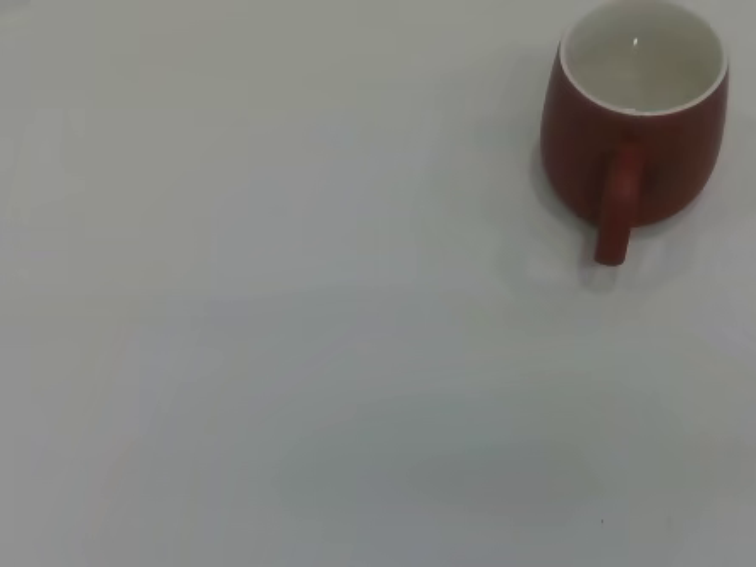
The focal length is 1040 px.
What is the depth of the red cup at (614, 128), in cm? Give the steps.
True span ≈ 8.8 cm
Endpoints: (544, 113), (717, 150)
Span in the image = √((717 − 544)² + (150 − 113)²) = 177 px
Depth = focal length × true span / span in the image = 1040 × 8.8 / 177 = 51.7 cm
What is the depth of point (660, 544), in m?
0.473
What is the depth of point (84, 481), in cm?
49.0
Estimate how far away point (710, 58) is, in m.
0.506
